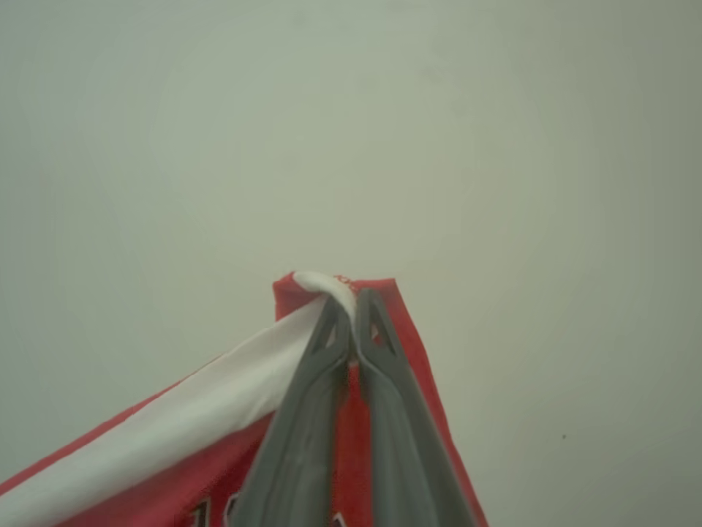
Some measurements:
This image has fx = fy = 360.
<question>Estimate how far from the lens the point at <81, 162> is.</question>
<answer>about 569 millimeters</answer>
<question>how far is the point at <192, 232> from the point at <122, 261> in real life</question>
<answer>about 113 millimeters</answer>
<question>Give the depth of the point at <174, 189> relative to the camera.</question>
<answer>about 568 millimeters</answer>
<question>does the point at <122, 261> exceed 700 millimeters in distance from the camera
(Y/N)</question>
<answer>N</answer>
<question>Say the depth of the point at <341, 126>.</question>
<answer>about 575 millimeters</answer>
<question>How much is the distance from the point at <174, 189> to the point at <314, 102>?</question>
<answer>about 253 millimeters</answer>
